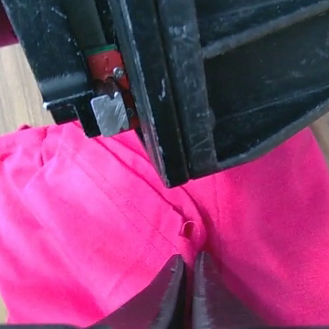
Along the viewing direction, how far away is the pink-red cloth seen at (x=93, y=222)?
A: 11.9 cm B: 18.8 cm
B
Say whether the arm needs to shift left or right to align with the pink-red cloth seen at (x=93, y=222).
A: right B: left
B
